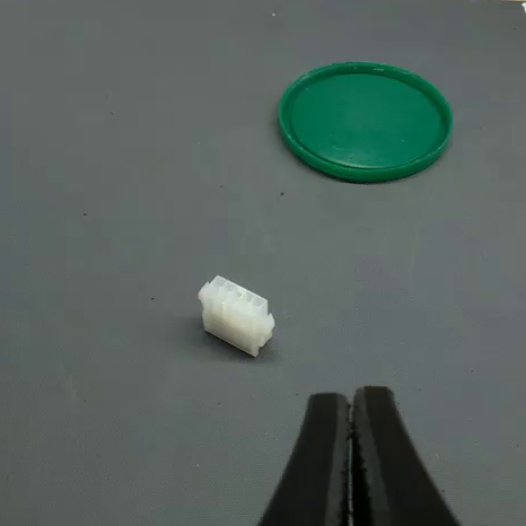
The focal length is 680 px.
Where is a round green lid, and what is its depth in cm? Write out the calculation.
Position in the image: (365, 117)
Edges: (278, 121), (453, 121)
Size in pixels = 453 - 278 = 175 px
Physical size ≈ 8.6 cm
Depth = focal length · physical size / size in pixels = 680 · 8.6 / 175 = 33.4 cm
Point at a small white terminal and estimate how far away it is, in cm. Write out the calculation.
Position in the image: (236, 315)
Edges: (197, 294), (273, 335)
Size in pixels = √((273 - 197)² + (335 - 294)²) = 86 px
Physical size ≈ 3.2 cm
Depth = focal length · physical size / size in pixels = 680 · 3.2 / 86 = 25.3 cm
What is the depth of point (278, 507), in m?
0.125
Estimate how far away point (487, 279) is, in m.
0.284
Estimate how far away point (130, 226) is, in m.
0.296
